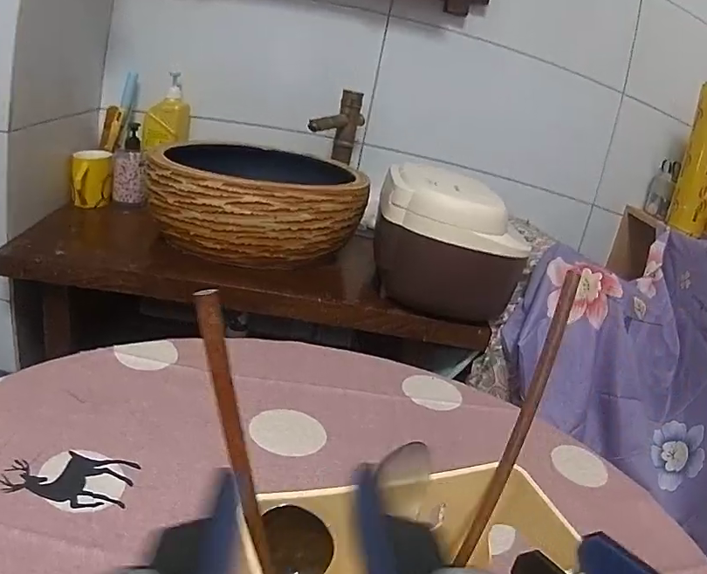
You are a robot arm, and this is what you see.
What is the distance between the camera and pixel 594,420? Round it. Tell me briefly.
The range from the camera to pixel 594,420 is 78 cm.
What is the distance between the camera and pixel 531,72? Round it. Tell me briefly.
The range from the camera to pixel 531,72 is 110 cm.
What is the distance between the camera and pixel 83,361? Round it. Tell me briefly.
The range from the camera to pixel 83,361 is 49 cm.
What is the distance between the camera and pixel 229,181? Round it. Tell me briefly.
The range from the camera to pixel 229,181 is 72 cm.
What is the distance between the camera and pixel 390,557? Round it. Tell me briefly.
The range from the camera to pixel 390,557 is 8 cm.
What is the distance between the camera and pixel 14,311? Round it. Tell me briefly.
The range from the camera to pixel 14,311 is 79 cm.
